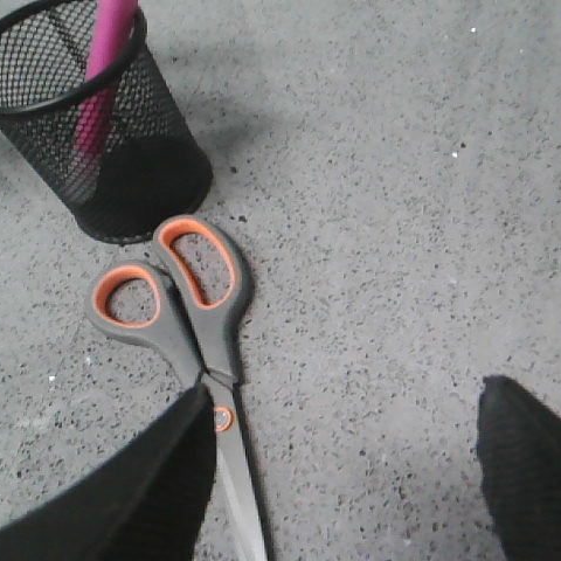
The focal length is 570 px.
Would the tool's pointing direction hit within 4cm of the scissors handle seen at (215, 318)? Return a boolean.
false
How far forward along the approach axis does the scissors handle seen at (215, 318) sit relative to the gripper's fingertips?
15.0cm forward.
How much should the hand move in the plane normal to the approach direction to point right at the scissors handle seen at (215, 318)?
6.3cm left, 4.7cm down.
